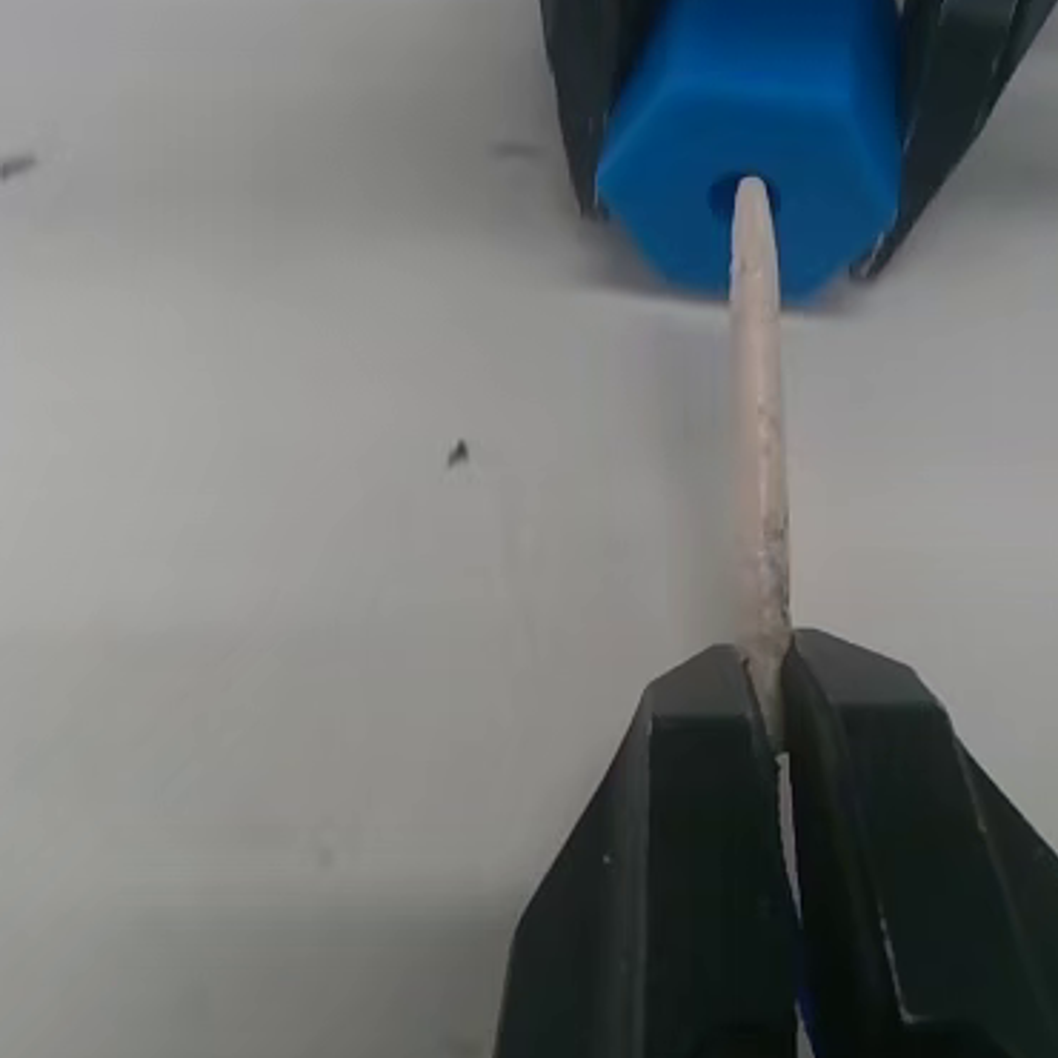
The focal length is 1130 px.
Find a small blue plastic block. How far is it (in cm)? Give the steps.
Position in the image: (764, 72)
Edges: (625, 91), (896, 114)
Apparent size = √((896 - 625)² + (114 - 91)²) = 272 px
Physical size ≈ 2.9 cm
Depth = focal length · physical size / apparent size = 1130 · 2.9 / 272 = 12.0 cm
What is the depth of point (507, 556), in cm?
12.0
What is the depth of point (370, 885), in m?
0.104
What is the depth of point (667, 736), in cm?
7.5
